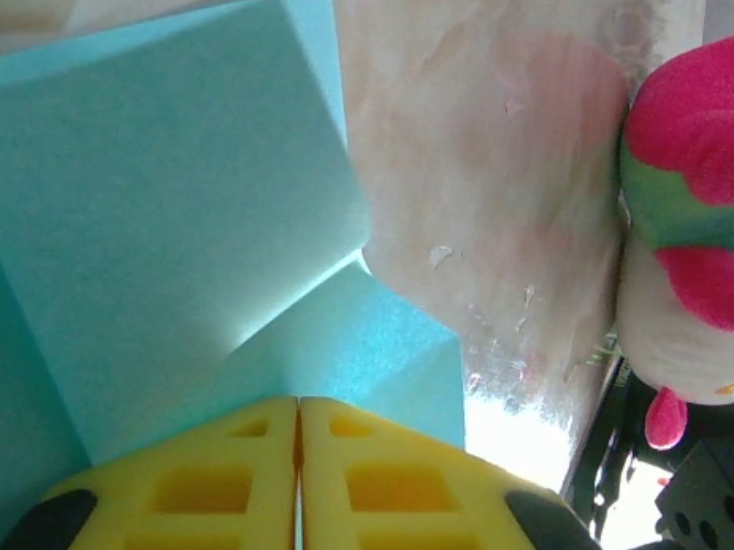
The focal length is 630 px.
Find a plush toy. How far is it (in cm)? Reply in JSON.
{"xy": [712, 164], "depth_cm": 24.3}
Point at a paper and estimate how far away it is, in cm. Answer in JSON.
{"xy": [75, 249], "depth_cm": 6.4}
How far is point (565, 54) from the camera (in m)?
0.20
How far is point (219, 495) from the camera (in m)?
0.07
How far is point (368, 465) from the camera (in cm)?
7.1
